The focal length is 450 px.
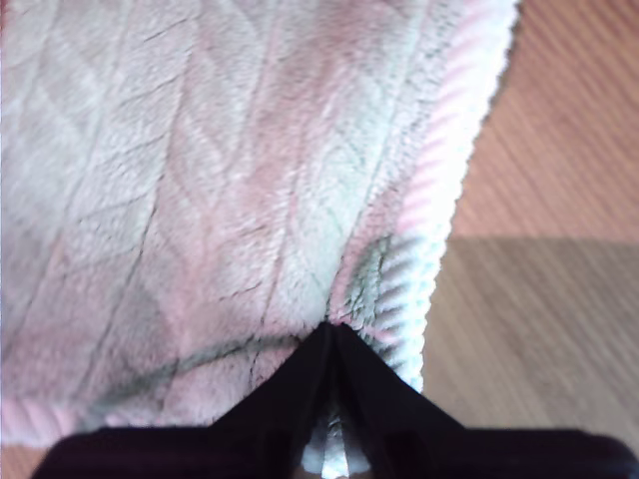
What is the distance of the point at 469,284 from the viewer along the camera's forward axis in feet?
0.432

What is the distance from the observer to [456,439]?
55 millimetres

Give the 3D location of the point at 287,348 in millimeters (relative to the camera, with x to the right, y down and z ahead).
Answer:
(-11, 30, 129)

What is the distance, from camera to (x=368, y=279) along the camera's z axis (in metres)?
0.125

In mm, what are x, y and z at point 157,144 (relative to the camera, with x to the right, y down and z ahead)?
(-51, -30, 138)

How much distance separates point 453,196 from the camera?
130mm

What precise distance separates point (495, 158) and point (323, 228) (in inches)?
2.13

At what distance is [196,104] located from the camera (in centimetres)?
13.8

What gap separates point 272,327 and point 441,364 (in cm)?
5.0

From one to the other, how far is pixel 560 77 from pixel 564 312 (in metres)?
0.068

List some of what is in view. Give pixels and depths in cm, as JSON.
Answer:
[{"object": "towel", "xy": [200, 200], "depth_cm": 13.5}, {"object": "cloth", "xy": [290, 269], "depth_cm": 12.8}, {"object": "ribbed hem", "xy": [449, 200], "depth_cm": 12.9}]

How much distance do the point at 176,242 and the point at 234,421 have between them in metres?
0.071

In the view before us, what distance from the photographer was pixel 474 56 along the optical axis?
0.128 meters

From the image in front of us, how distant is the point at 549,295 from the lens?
130 mm

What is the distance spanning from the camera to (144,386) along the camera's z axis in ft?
0.436
